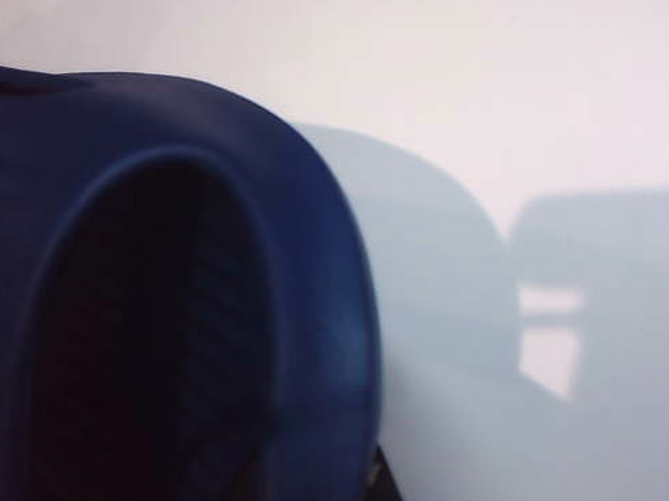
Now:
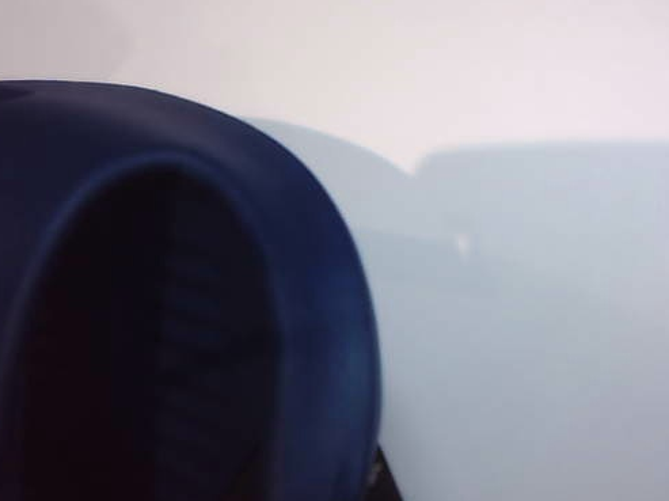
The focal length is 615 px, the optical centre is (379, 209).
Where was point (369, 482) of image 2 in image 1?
on the gripper
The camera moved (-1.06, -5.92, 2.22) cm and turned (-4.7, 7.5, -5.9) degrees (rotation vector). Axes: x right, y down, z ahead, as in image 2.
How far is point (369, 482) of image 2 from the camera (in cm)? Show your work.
Same point in image 1: it moves with the camera, so can't triangulate
Estimated depth ≈ 8.4 cm
